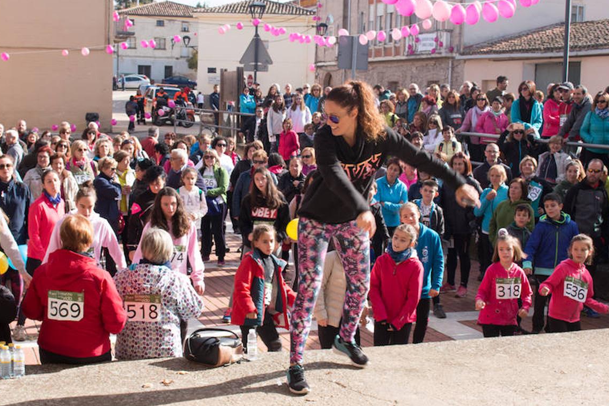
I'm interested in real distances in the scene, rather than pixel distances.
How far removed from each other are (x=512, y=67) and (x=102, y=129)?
15679mm

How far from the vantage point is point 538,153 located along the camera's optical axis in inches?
512

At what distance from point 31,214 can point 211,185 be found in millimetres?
4186

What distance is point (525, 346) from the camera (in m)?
6.05

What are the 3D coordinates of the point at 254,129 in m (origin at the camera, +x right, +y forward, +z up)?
(-1.24, 20.95, 1.84)

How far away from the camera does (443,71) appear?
121ft

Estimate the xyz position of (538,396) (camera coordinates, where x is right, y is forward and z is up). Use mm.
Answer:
(1399, 5045, -1156)

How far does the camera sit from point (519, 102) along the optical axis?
1406cm

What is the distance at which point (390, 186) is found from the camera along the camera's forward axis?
1066 cm

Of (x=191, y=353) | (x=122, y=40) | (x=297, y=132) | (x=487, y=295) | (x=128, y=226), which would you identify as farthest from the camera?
(x=122, y=40)

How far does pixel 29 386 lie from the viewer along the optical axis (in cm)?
491

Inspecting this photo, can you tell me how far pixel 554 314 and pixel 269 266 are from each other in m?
2.81

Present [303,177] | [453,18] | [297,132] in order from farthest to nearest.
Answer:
[297,132]
[453,18]
[303,177]

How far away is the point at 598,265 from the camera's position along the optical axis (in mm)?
11057

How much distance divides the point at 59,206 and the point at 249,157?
451cm

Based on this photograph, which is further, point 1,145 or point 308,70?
point 308,70

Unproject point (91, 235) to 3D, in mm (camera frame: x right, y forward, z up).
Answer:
(-1379, 5401, -209)

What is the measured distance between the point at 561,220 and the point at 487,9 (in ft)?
21.0

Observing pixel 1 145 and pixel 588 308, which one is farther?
pixel 1 145

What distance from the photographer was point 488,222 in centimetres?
1088

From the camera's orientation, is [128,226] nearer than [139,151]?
Yes

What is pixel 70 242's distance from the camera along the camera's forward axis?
529 centimetres

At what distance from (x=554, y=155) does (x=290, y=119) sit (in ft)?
22.3
